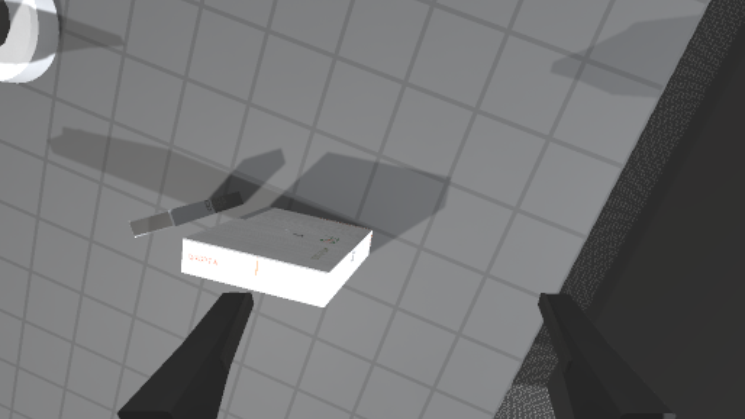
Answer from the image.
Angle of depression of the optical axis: 74 deg
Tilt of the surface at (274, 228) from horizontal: 90 deg
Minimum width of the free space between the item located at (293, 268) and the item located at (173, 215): 2.0 centimetres
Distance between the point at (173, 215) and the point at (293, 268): 9.0 centimetres
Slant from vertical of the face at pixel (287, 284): 90 deg
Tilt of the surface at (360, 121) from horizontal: 0 deg
